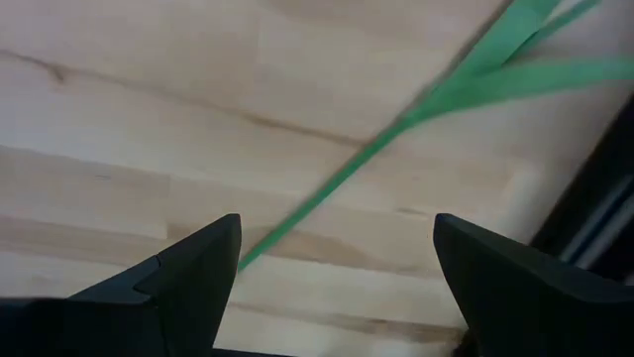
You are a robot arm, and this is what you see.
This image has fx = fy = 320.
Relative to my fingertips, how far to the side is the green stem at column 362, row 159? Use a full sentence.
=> The off-center distance of the green stem at column 362, row 159 from the gripper centerline is 1.4 centimeters to the right.
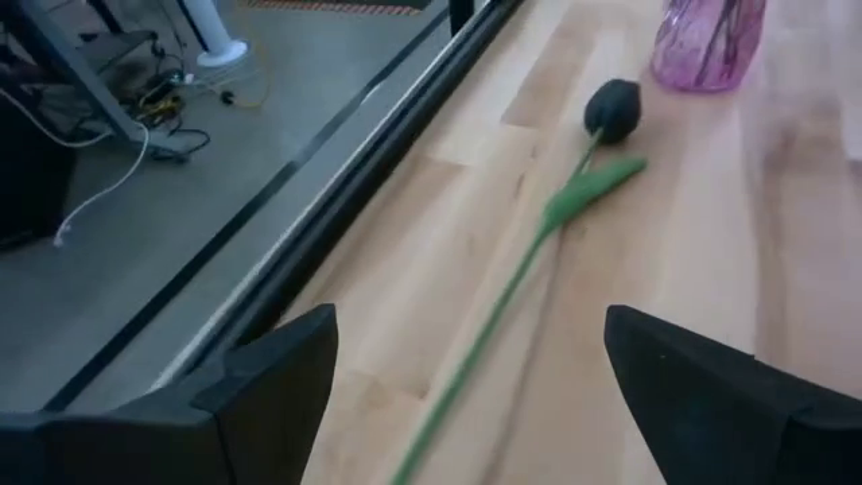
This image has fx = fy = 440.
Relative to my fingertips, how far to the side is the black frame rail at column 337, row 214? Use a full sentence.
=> The off-center distance of the black frame rail at column 337, row 214 from the gripper centerline is 7.3 centimeters to the left.
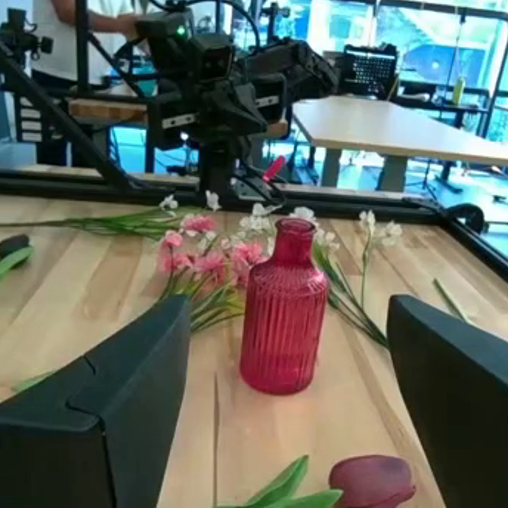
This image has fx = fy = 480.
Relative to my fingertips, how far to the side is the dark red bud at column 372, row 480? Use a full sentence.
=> The off-center distance of the dark red bud at column 372, row 480 from the gripper centerline is 5.3 centimeters to the right.
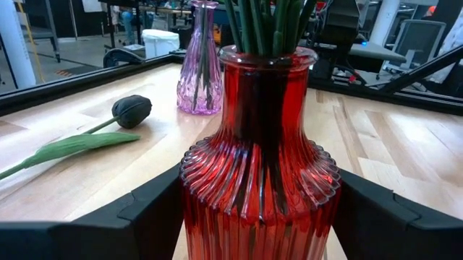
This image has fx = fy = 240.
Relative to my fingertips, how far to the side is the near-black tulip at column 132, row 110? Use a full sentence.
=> The off-center distance of the near-black tulip at column 132, row 110 from the gripper centerline is 12.6 centimeters to the left.
